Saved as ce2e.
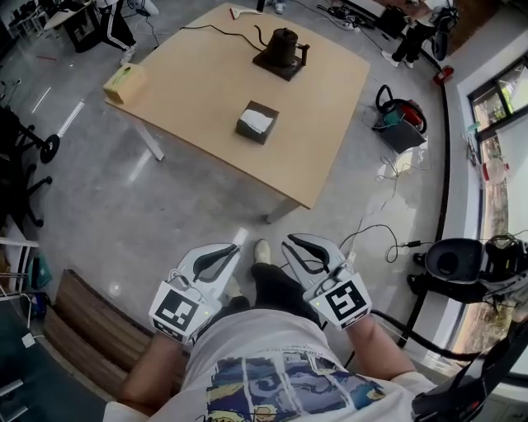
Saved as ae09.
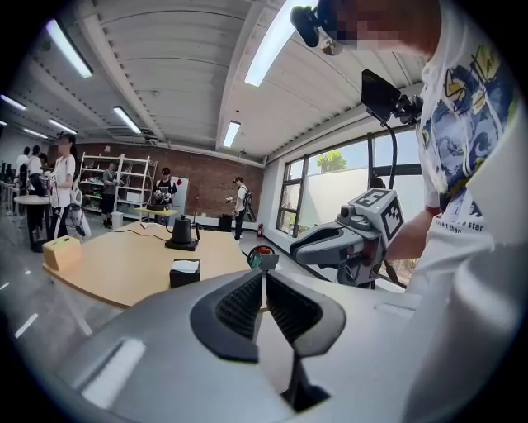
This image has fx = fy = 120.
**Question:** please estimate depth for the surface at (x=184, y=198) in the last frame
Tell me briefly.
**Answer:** Roughly 3.28 m from the viewpoint.

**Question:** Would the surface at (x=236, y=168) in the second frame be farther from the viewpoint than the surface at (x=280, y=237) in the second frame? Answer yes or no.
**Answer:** yes

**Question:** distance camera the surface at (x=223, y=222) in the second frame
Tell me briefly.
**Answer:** The camera is 4.00 m from the surface at (x=223, y=222) in the second frame.

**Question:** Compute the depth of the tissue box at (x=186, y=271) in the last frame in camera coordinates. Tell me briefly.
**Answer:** I'd say 0.37 m.

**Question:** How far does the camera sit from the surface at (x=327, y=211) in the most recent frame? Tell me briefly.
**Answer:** Approximately 2.38 m.

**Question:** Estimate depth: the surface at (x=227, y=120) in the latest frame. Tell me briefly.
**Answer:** It's about 2.43 m away.

